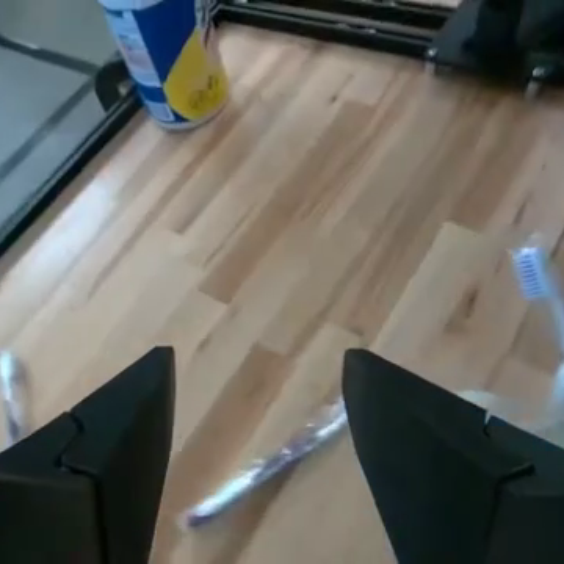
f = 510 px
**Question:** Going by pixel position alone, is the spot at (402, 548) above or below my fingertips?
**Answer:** below

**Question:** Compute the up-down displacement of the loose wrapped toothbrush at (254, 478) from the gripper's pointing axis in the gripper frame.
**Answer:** down: 219 millimeters

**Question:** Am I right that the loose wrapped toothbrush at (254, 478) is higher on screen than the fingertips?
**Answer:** no

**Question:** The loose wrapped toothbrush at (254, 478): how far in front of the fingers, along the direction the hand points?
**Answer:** 221 millimeters

